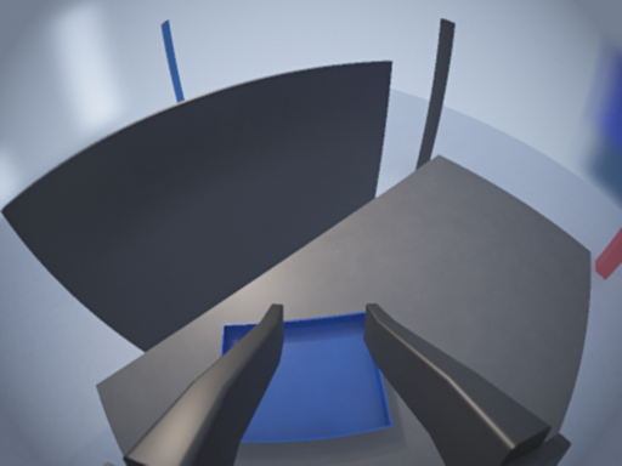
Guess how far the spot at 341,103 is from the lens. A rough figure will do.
About 0.82 metres
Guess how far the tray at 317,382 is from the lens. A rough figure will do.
About 0.39 metres
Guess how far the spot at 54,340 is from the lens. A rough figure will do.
About 1.02 metres
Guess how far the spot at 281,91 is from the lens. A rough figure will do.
About 0.64 metres
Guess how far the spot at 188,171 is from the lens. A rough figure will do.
About 0.59 metres
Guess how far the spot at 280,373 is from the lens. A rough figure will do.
About 0.40 metres
